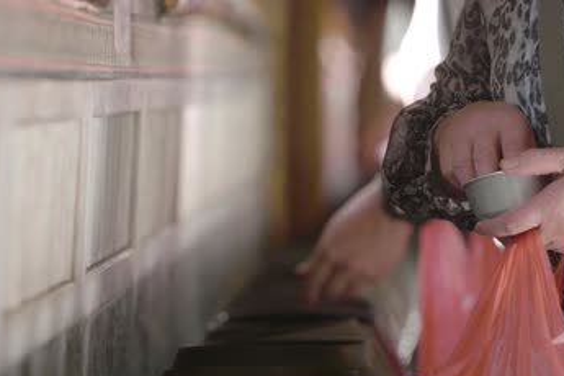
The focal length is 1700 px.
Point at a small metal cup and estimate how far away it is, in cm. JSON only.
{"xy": [499, 193], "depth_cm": 157.6}
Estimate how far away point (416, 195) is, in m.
1.76
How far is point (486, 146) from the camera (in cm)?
162.3
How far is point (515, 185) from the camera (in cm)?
157.2
